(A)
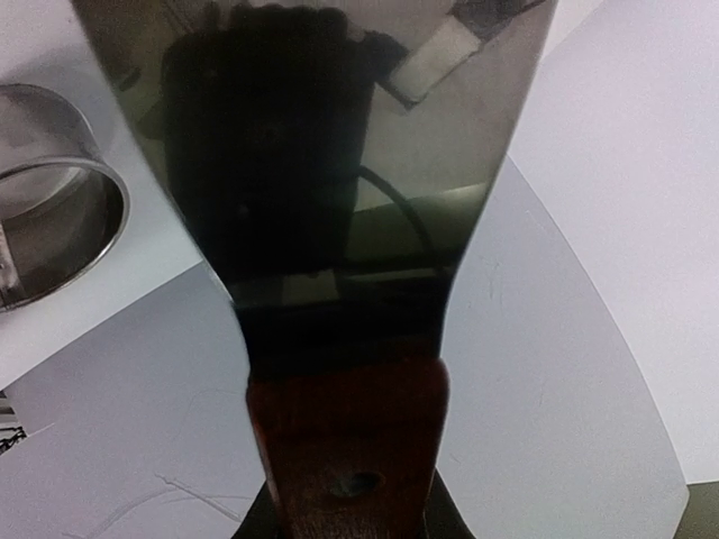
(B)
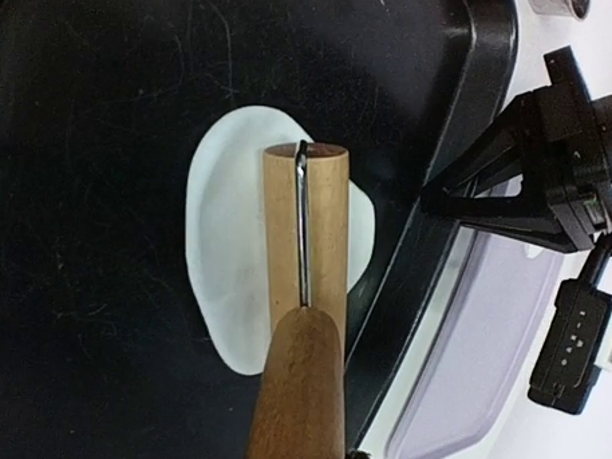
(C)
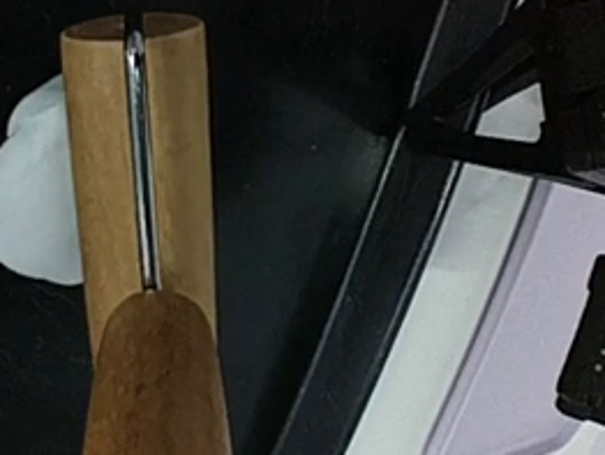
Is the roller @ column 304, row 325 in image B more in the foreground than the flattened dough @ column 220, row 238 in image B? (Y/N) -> Y
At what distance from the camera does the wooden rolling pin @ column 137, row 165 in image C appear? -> roughly 14.7 cm
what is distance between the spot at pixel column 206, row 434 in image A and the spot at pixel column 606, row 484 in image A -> roughly 59.2 cm
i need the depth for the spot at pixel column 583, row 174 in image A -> roughly 50.1 cm
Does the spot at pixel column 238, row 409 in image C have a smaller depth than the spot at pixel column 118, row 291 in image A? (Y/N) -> N
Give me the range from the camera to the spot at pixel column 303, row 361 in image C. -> roughly 32.2 cm
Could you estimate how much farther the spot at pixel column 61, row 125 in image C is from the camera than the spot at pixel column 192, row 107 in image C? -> roughly 3.4 cm
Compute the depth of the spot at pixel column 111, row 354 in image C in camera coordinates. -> roughly 13.1 cm
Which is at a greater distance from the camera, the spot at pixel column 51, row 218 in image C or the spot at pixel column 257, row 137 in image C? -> the spot at pixel column 257, row 137 in image C
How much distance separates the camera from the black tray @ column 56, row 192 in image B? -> roughly 12.1 cm
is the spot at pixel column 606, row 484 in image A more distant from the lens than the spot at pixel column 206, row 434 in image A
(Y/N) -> Y
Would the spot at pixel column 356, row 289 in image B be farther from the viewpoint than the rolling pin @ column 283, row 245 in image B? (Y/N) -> Y
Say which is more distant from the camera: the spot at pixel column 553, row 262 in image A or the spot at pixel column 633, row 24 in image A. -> the spot at pixel column 553, row 262 in image A
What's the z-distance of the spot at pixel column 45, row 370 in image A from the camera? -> roughly 26.4 cm
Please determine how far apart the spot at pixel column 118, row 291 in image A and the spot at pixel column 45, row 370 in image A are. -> roughly 13.5 cm
